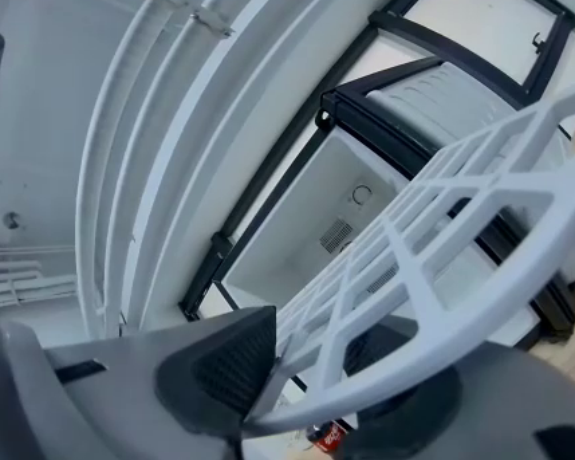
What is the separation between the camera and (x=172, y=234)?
125.2 centimetres

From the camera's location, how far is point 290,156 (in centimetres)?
109.9

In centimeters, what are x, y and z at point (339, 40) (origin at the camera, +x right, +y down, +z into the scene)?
(24.4, -94.8, 74.4)

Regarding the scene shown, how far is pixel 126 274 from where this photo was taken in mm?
1316

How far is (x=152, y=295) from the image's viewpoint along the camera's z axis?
149.1 cm

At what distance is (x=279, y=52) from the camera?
0.714 m

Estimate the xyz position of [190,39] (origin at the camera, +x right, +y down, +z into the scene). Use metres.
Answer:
(-0.399, -0.723, 0.558)

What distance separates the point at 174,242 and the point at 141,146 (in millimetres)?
639

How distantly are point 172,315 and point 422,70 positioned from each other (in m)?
2.219

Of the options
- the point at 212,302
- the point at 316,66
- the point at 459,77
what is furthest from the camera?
the point at 212,302

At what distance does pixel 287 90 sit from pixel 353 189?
701 mm

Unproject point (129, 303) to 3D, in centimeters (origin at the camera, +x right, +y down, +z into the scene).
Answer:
(-144.1, 68.9, 158.1)

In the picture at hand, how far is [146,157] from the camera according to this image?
83.4cm

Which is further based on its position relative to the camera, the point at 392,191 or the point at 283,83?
the point at 283,83

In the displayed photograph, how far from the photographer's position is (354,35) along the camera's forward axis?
0.754 meters

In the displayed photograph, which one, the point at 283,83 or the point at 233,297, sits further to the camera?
the point at 283,83

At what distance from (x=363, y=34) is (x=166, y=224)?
1.662 metres

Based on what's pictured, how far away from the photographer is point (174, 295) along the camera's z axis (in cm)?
165.0

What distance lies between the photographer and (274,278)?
1.689 ft

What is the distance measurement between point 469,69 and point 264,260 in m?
1.130

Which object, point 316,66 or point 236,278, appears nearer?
point 236,278

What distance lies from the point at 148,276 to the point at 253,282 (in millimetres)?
1515

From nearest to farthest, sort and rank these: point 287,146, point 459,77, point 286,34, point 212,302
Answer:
point 459,77 < point 286,34 < point 287,146 < point 212,302
